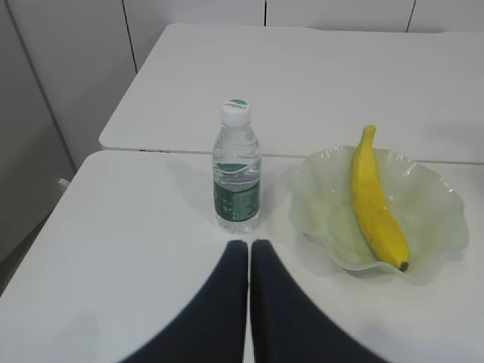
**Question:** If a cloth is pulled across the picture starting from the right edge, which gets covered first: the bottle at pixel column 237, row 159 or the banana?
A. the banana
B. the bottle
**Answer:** A.

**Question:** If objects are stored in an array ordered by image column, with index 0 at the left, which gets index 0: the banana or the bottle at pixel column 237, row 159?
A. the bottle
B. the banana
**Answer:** A.

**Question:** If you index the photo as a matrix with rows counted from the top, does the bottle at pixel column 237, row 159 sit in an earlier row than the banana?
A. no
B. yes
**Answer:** B.

